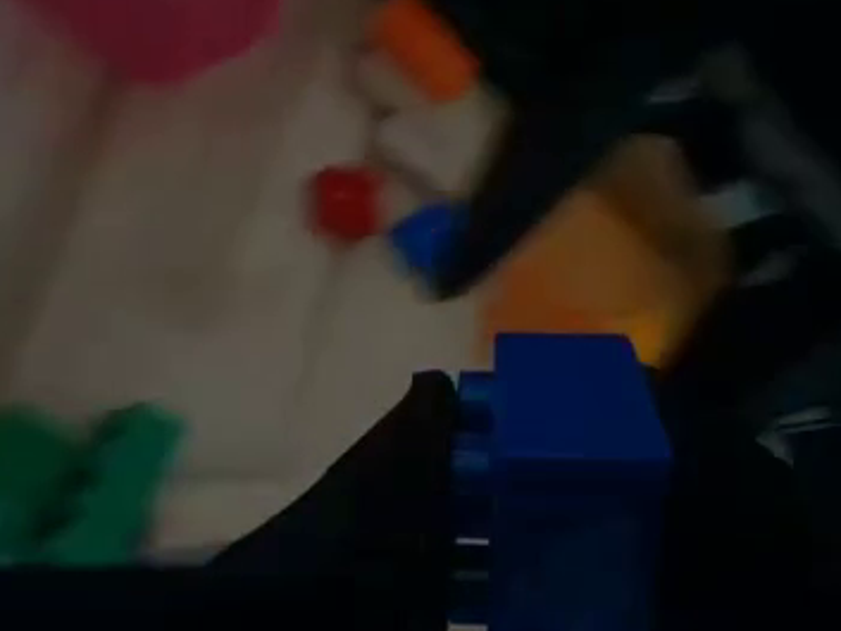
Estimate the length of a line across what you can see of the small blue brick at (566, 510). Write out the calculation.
Real span ≈ 1.7 cm
Edges: (493, 510), (659, 512)
Apparent span = √((659 - 493)² + (512 - 510)²) = 166 px
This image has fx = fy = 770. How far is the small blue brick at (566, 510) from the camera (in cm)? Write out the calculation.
Distance = focal length · real span / apparent span = 770 · 1.7 / 166 = 7.9 cm
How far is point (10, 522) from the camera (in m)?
0.25
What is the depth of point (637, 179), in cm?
59.4
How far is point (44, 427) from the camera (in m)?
0.26
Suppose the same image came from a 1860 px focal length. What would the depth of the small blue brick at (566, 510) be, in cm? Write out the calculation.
Distance = focal length · real span / apparent span = 1860 · 1.7 / 166 = 19.0 cm
